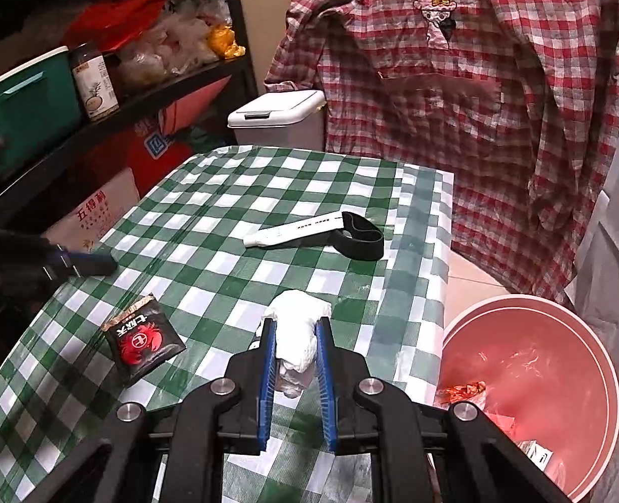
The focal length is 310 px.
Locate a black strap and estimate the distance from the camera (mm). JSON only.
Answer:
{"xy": [361, 246], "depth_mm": 309}

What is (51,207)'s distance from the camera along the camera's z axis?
1.330 feet

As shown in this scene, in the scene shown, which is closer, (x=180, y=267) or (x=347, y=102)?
(x=180, y=267)

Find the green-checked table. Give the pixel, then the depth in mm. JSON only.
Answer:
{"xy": [216, 186], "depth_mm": 473}

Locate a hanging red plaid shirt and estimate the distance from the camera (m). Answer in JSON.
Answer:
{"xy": [472, 76], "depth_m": 0.473}

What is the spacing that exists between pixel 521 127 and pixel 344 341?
1.647ft

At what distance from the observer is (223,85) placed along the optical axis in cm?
76.5

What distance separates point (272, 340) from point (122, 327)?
0.23m

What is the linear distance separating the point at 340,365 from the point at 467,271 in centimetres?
71.4

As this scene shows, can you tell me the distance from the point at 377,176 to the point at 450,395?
0.34 meters

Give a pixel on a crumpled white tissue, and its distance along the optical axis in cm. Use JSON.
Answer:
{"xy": [296, 352], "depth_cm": 11.2}

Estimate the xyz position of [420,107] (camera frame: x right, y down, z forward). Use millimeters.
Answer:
(259, -331, 623)

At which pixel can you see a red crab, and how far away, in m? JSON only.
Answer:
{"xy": [144, 339], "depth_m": 0.250}

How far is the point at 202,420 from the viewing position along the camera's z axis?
0.06m

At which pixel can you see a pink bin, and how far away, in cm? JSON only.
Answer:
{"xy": [532, 306], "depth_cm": 29.0}

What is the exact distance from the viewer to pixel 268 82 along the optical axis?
790 millimetres

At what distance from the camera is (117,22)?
39.2 centimetres

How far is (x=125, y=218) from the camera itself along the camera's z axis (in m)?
0.43

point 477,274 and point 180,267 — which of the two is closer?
point 180,267

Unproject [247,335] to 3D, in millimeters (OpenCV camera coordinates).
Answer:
(-55, 75, 266)

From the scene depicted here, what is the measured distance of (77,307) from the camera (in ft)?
0.99

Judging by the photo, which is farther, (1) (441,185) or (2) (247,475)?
(1) (441,185)

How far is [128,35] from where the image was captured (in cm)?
43.6
